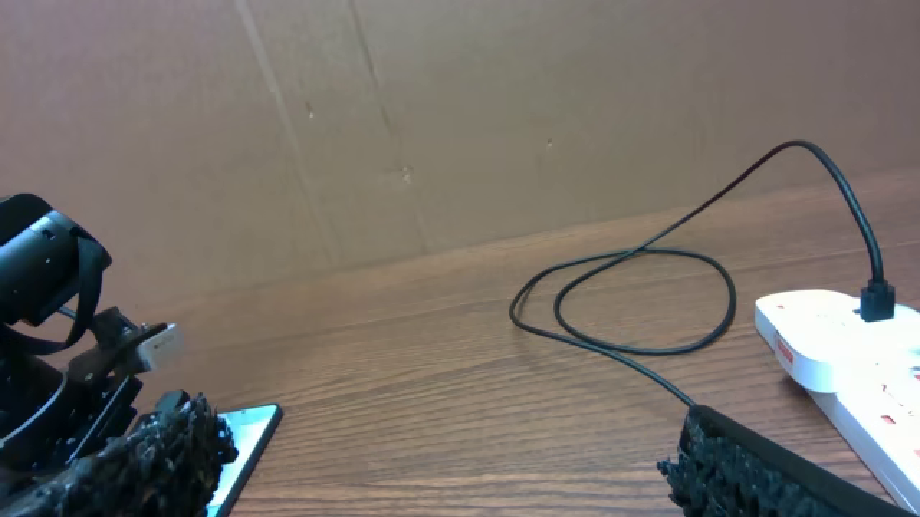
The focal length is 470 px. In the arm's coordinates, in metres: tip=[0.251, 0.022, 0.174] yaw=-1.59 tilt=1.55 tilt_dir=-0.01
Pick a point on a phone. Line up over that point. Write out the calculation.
Phone: at (253, 421)
Going straight down, the gripper lands: below the image
Gap right in the image: about -0.233 m
Gap up in the image: about 0.233 m
Image right, in the arm's axes = (cos(yaw), sin(yaw)) = (cos(-1.59), sin(-1.59)) = (-0.019, -1.000)
Image up, in the arm's axes = (-sin(yaw), cos(yaw)) = (1.000, -0.019)
Move = gap right * image right + gap up * image up = -0.233 * (-0.019, -1.000) + 0.233 * (1.000, -0.019) = (0.237, 0.229) m
Goal = tip + move = (0.251, 0.022) + (0.237, 0.229) = (0.488, 0.251) m
Length of the move = sqrt(0.237^2 + 0.229^2) = 0.330 m
Lined up before the move (within 0.02 m)? 0.330 >= 0.02, so no
